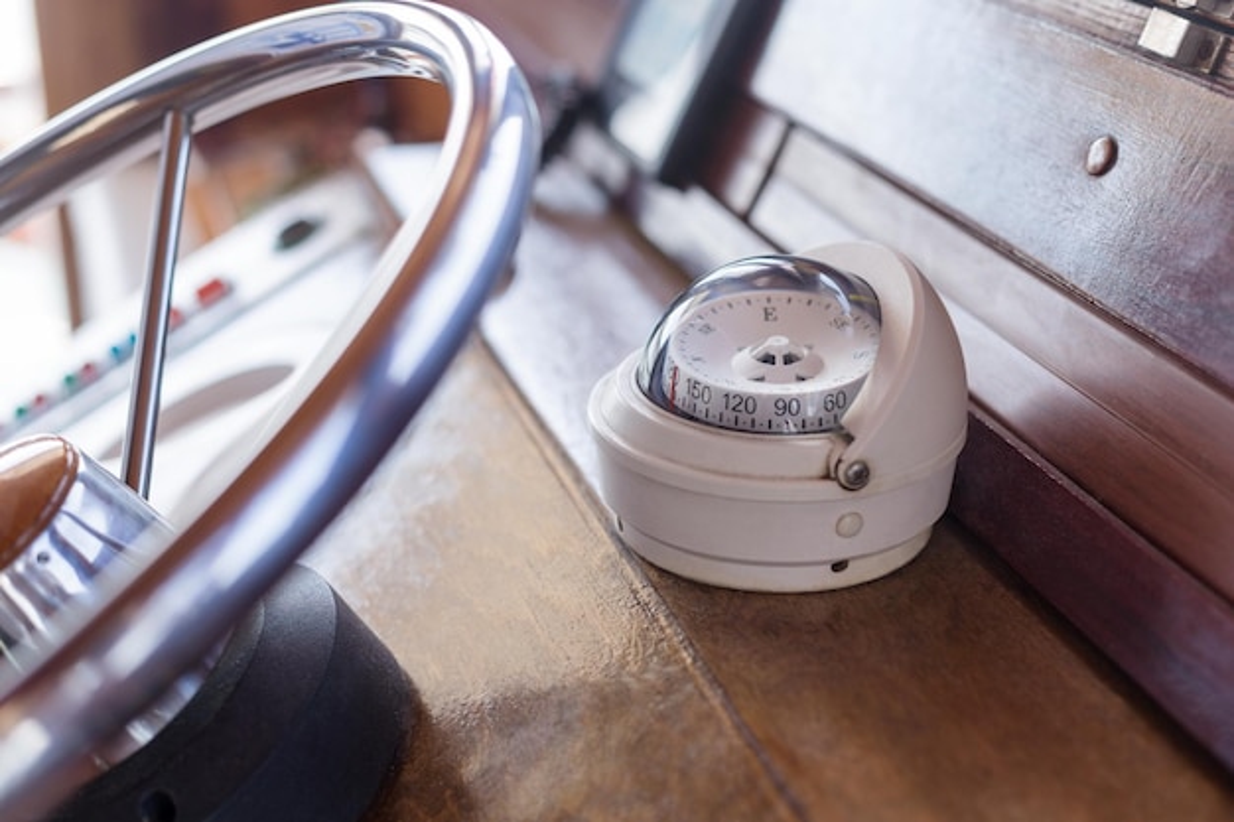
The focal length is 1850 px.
> Range to the white compass housing at pixel 787,424?
(a) 664 millimeters (b) 1360 millimeters
(a) 664 millimeters
> Range to the compass base at pixel 771,572?
(a) 314 millimeters (b) 685 millimeters
(b) 685 millimeters
> Range to the surface at 777,509?
(a) 665 millimeters (b) 1397 millimeters
(a) 665 millimeters
> Range to the surface at 746,645?
(a) 1233 millimeters (b) 667 millimeters
(b) 667 millimeters
> Range to the surface at 371,391?
(a) 765 millimeters (b) 525 millimeters (c) 1116 millimeters (d) 1628 millimeters
(b) 525 millimeters
> Range to the surface at 1185,665?
(a) 287 millimeters (b) 628 millimeters
(b) 628 millimeters
> What is the direct line distance between the white compass housing at pixel 787,424 and the compass base at pixel 771,572?
(a) 59 millimeters (b) 113 millimeters
(a) 59 millimeters
> If you measured straight from the surface at 777,509 to the surface at 1185,665 with a ruler, what would you get?
(a) 249 millimeters (b) 149 millimeters
(b) 149 millimeters
